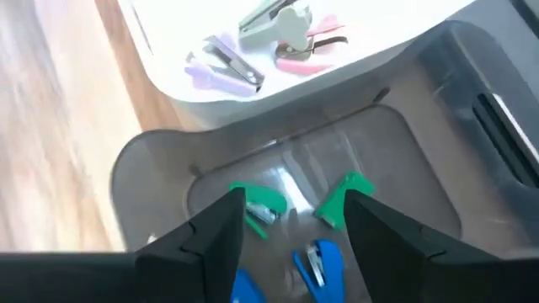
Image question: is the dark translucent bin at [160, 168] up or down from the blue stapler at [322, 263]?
Up

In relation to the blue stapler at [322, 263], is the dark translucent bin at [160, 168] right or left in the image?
Left

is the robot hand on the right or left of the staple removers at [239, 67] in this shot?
Right

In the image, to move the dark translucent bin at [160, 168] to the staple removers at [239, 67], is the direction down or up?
Up

